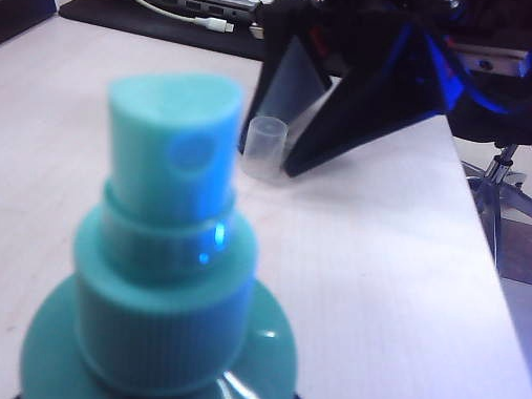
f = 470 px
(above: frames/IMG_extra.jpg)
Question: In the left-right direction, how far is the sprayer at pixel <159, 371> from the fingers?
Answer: About 0.1 in right, I think.

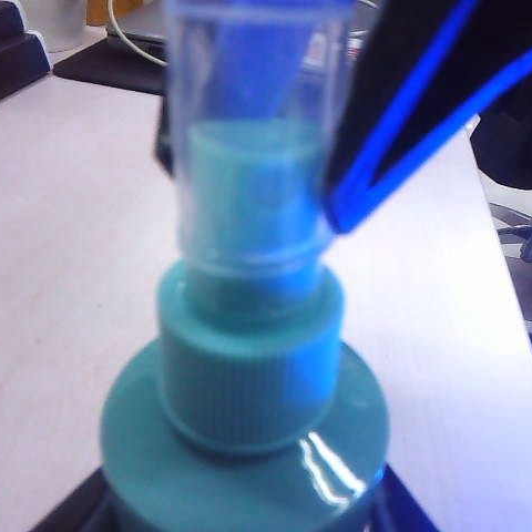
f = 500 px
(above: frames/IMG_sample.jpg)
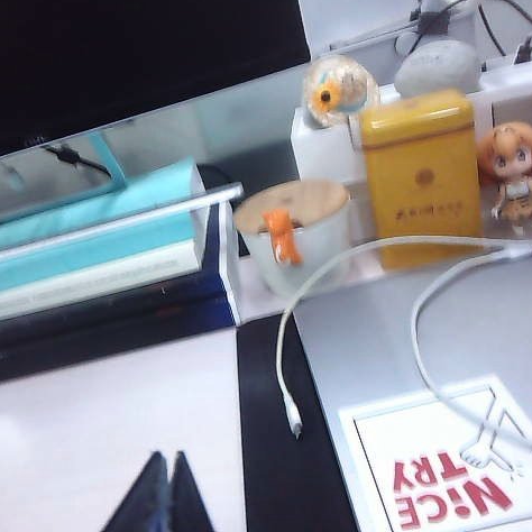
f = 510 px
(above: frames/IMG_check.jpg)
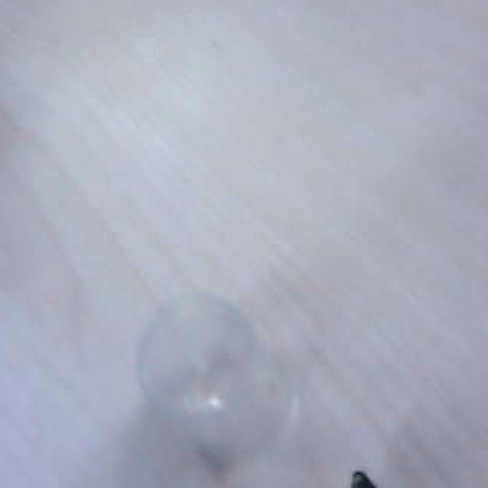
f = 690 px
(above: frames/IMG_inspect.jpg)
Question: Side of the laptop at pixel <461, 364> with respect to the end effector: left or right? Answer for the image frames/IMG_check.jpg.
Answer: right

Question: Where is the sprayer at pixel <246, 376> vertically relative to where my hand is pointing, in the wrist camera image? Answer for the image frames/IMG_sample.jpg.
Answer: The sprayer at pixel <246, 376> is 1.4 in up.

